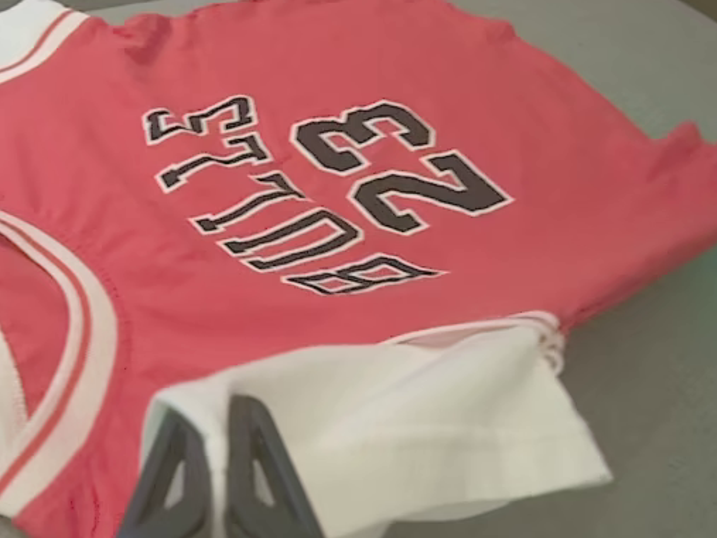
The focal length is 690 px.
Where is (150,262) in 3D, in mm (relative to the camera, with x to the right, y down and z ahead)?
(-82, -3, 269)

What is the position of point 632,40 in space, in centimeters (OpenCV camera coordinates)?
(20.0, -16.8, 58.8)

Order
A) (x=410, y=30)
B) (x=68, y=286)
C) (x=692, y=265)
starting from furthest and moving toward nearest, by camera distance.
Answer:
(x=410, y=30)
(x=692, y=265)
(x=68, y=286)

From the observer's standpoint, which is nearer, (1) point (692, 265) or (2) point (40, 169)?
(2) point (40, 169)

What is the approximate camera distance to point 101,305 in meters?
0.247

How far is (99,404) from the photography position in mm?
220

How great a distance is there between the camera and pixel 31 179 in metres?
0.288

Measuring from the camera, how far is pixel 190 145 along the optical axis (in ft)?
1.065

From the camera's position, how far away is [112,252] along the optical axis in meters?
0.269

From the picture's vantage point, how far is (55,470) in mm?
201

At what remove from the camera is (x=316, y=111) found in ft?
1.244

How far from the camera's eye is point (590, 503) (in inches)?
10.90

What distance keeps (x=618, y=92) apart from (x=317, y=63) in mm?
208

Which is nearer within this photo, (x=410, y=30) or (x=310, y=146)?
(x=310, y=146)

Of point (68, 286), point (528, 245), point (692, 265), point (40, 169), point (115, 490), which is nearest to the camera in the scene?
point (115, 490)

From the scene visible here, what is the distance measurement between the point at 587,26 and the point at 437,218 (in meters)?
0.310

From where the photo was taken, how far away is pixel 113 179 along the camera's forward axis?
298 mm

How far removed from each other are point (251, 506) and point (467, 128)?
35.0 cm

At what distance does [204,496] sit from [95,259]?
20.7cm

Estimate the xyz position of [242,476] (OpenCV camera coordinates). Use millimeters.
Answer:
(-14, 26, 84)

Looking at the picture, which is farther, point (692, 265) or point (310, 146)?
point (692, 265)

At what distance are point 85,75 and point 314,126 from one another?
119mm

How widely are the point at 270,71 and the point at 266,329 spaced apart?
192mm
